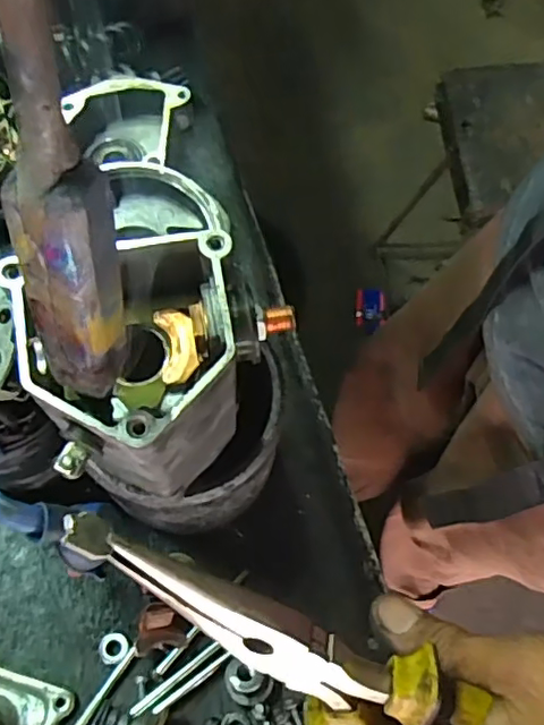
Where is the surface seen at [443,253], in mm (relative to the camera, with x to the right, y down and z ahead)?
(378, -232, 1489)

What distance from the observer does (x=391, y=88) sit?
1.699 metres

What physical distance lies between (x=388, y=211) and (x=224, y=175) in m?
1.061

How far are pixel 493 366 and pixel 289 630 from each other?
338 millimetres

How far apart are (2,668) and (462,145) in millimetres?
896

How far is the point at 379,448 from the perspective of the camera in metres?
0.949

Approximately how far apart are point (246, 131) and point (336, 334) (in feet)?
1.669

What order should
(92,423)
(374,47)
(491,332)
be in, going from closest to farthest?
(92,423) → (491,332) → (374,47)

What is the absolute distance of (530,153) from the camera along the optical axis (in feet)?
3.150

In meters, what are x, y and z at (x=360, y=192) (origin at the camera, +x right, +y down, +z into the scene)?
(0.198, -0.376, 1.528)

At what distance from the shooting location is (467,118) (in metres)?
0.993

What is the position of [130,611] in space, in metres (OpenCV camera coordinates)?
(-0.087, 0.154, 0.382)

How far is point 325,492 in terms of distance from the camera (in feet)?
1.395

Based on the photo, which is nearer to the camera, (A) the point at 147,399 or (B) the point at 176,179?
(A) the point at 147,399

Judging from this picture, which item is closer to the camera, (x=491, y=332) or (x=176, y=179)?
(x=176, y=179)

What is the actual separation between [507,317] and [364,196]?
1.123 meters

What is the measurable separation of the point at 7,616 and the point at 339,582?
20.4 centimetres

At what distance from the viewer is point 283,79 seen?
159.4 centimetres

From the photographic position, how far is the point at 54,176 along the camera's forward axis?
0.481ft

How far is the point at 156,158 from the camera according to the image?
15.78 inches

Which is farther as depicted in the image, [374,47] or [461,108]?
[374,47]

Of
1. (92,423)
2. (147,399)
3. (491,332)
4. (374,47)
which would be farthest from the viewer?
(374,47)

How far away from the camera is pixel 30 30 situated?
0.126 meters
